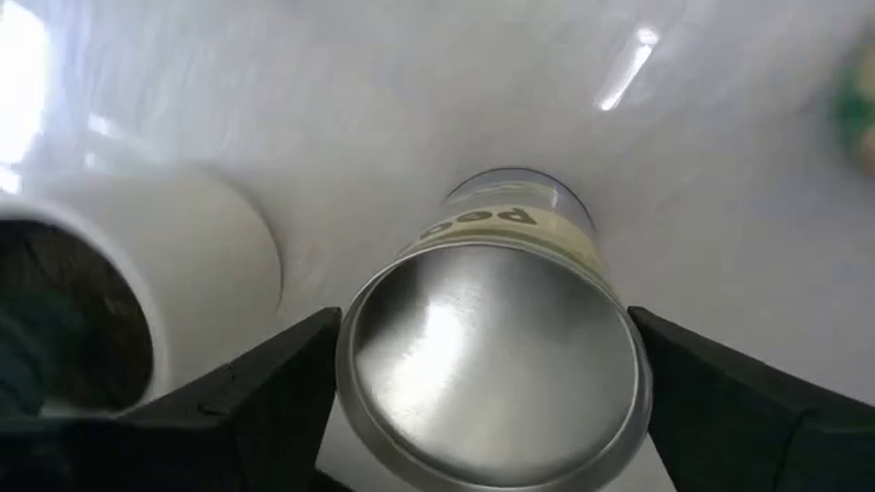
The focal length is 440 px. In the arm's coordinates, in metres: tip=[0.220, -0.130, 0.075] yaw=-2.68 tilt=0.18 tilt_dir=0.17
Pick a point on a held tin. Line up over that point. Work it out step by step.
Held tin: at (495, 362)
Going straight down, the gripper lands at: (482, 327)
Error right in the image: about 0.004 m
Error up in the image: about -0.002 m
Image right, in the arm's axes = (cos(yaw), sin(yaw)) = (cos(-2.68), sin(-2.68)) = (-0.895, -0.445)
Image up, in the arm's axes = (-sin(yaw), cos(yaw)) = (0.445, -0.895)
Move = error right * image right + error up * image up = 0.004 * (-0.895, -0.445) + (-0.002) * (0.445, -0.895) = (-0.004, 0.000) m
New position = tip + move = (0.220, -0.130) + (-0.004, 0.000) = (0.216, -0.130) m
Length of the move = sqrt((-0.004)^2 + 0.000^2) = 0.004 m
Lined up already (within 0.02 m)? 0.004 < 0.02, so yes
